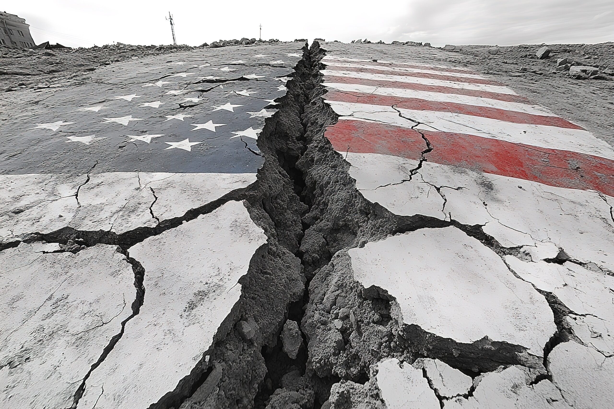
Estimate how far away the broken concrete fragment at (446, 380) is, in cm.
84.2
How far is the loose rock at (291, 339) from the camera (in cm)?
109.3
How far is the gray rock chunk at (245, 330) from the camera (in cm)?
96.7
